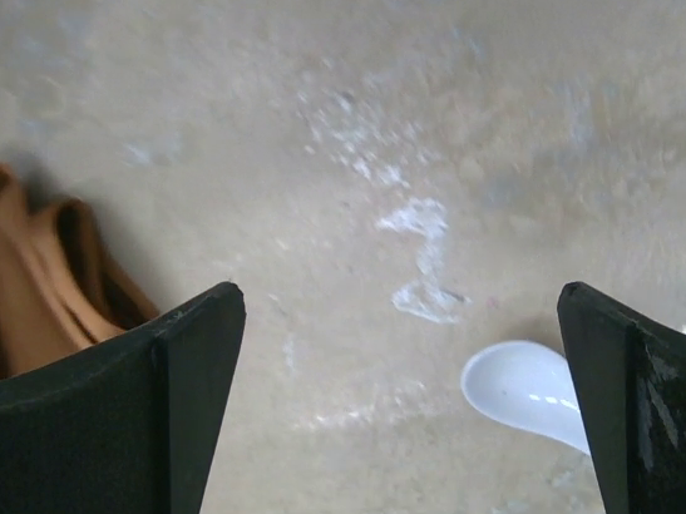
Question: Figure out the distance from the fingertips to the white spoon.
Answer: The separation between the fingertips and the white spoon measures 117mm.

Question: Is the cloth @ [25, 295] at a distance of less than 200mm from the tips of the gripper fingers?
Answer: no

